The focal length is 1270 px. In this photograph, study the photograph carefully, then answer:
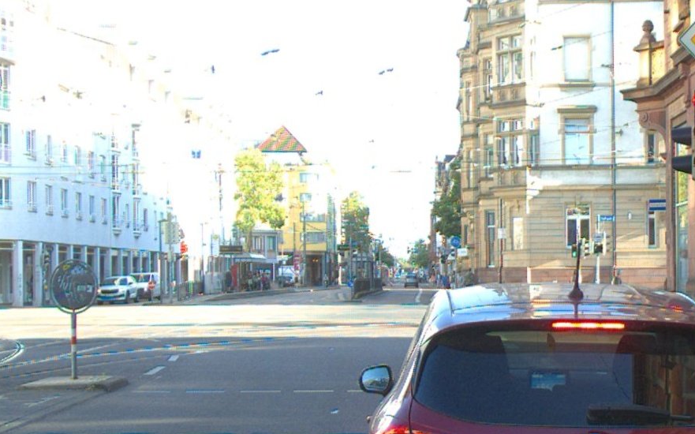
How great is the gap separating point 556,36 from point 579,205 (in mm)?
7999

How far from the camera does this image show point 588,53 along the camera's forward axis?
6217 centimetres

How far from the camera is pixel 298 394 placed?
16024 millimetres

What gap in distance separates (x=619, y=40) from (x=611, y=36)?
1.35ft

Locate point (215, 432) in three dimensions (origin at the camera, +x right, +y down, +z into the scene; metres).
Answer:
(-1.25, 1.97, 12.45)

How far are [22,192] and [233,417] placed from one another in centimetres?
6056

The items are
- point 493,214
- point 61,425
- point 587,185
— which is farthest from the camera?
point 493,214

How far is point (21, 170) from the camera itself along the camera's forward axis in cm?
7209

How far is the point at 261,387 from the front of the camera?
55.8ft

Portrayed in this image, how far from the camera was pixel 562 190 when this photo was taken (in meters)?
62.1

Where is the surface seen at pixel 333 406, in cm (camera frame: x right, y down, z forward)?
(-16, 207, 1461)

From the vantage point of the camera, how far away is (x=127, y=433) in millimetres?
12466

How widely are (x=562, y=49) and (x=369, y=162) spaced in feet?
73.3

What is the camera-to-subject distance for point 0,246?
7767 centimetres

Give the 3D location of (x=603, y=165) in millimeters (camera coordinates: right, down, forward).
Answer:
(12478, -2463, 61684)

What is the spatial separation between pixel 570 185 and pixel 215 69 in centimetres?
3817

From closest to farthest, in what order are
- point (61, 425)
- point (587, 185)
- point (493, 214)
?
point (61, 425)
point (587, 185)
point (493, 214)

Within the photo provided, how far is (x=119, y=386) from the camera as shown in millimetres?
17016

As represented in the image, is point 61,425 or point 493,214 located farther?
point 493,214

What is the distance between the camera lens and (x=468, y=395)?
4.23 meters

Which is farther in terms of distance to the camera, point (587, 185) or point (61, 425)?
point (587, 185)

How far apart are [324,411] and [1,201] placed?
58.5m
